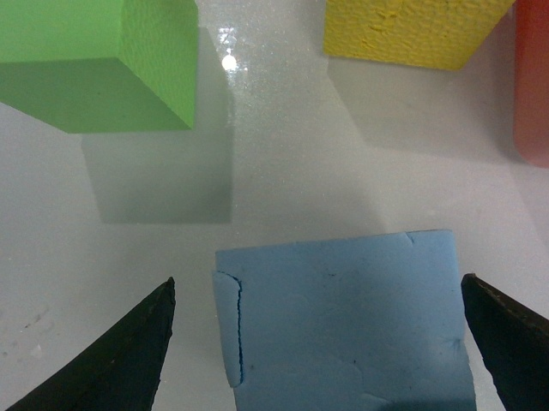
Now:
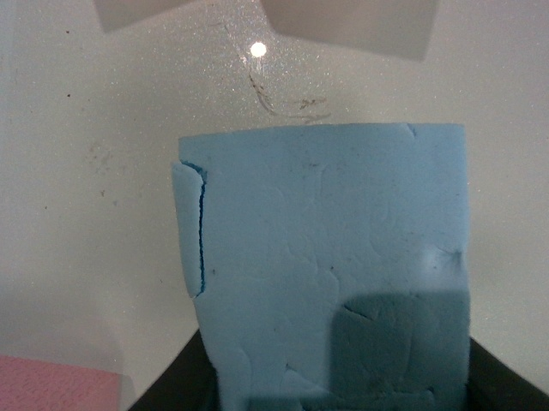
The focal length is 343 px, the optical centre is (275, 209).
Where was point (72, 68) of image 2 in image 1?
out of view
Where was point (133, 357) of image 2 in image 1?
out of view
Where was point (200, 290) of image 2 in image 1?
moved
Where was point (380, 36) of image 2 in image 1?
out of view
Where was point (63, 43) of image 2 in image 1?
out of view
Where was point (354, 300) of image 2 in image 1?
moved
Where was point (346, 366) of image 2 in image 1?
out of view
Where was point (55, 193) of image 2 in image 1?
out of view
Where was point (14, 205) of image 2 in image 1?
out of view
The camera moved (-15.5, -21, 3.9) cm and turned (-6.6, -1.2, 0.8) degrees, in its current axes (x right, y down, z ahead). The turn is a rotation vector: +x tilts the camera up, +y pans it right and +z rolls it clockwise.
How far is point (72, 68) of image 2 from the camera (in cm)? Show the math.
Same point in image 1: out of view, so can't triangulate
Depth: about 15.2 cm
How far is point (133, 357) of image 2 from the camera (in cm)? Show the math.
Same point in image 1: out of view, so can't triangulate
Depth: about 14.8 cm
